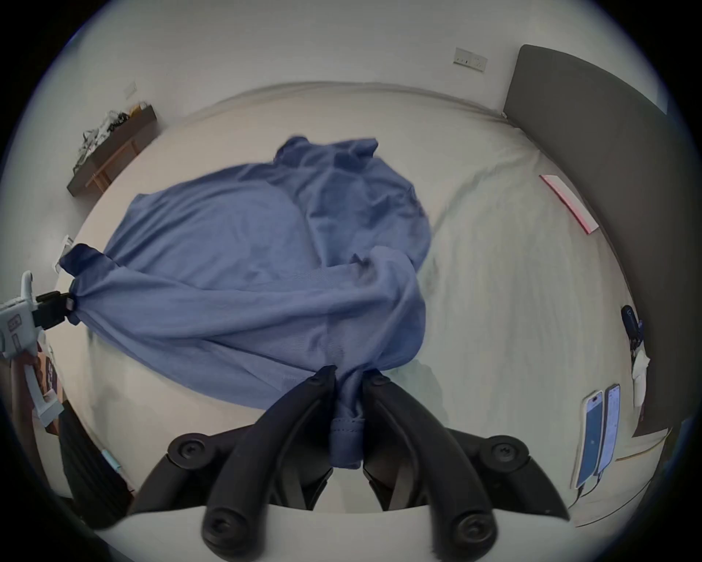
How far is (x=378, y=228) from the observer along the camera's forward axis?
233mm

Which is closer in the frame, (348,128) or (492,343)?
(492,343)

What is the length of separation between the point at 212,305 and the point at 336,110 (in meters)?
0.603

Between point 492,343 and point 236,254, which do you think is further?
point 236,254

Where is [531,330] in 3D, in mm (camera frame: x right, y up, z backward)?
(221, -61, -186)

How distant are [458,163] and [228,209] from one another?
1.387ft

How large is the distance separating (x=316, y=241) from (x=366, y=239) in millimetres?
55

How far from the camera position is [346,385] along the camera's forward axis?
95mm

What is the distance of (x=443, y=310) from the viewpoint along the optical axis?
20.2 centimetres

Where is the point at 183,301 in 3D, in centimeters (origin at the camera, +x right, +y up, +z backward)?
(-19.4, -2.3, -18.8)

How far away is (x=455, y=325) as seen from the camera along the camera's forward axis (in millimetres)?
194

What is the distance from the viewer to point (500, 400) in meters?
0.155

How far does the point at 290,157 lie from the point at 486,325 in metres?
0.343

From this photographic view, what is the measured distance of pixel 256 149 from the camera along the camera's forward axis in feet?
1.198

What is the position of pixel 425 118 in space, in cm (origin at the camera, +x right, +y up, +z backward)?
(21.6, 47.7, -46.0)

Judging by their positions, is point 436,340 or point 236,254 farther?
point 236,254

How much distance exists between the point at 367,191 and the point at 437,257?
12.2 cm

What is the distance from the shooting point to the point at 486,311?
7.87 inches

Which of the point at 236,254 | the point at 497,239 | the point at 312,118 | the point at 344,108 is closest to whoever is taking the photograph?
the point at 236,254

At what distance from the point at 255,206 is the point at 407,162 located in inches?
10.46

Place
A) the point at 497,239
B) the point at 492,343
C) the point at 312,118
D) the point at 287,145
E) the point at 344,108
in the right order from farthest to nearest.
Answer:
the point at 344,108, the point at 312,118, the point at 287,145, the point at 497,239, the point at 492,343

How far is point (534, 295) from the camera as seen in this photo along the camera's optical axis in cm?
20.6

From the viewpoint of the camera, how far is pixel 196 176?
13.22 inches
